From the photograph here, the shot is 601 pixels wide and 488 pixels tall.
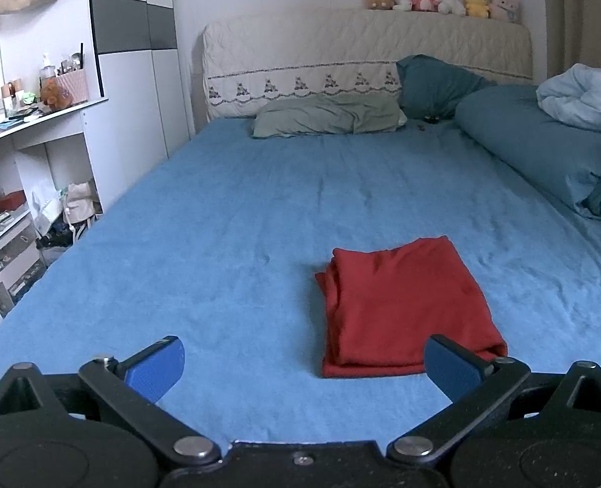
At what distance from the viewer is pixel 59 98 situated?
986 mm

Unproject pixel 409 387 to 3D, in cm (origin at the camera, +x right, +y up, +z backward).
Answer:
(12.1, -15.8, -37.7)

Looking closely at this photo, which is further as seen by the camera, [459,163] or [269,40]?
[269,40]

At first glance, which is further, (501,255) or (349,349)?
(501,255)

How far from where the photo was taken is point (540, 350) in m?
0.392

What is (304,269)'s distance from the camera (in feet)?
1.984

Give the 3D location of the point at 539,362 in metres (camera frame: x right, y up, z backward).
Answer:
(0.296, -0.144, -0.375)

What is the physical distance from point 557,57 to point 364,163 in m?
1.123

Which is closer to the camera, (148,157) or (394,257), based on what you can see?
(394,257)

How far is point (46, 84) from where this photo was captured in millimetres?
975

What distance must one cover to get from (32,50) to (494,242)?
158.5 centimetres

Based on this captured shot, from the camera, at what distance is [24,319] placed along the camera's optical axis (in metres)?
0.509

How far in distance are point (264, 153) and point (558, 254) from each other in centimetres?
99.4

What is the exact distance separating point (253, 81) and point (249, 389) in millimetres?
1765

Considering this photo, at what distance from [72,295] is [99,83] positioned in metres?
0.947

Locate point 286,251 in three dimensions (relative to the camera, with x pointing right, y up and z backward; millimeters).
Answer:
(-26, -13, -664)

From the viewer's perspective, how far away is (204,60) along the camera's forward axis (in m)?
1.817

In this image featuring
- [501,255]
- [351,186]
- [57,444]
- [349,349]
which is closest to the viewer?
[57,444]

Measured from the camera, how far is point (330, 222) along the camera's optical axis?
75.5 cm

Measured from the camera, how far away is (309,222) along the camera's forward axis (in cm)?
76.2

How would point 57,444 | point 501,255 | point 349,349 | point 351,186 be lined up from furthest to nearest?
point 351,186, point 501,255, point 349,349, point 57,444

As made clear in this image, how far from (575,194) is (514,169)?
32.2 cm

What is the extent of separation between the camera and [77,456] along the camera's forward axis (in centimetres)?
5.0
